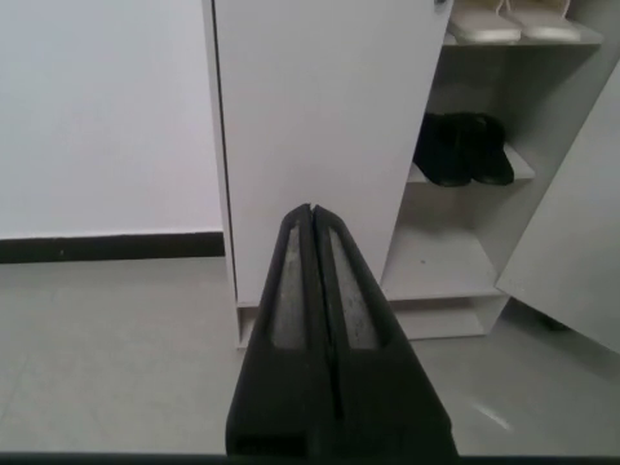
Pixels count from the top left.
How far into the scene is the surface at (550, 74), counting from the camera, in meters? The surface at (550, 74) sits about 0.699 meters away.
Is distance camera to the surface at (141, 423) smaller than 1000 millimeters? Yep.
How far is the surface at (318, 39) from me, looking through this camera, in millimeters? The surface at (318, 39) sits about 462 millimeters away.
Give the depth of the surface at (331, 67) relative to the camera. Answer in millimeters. 486 millimeters from the camera.
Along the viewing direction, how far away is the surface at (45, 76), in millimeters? The depth is 721 millimeters.
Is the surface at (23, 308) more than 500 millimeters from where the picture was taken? Yep.
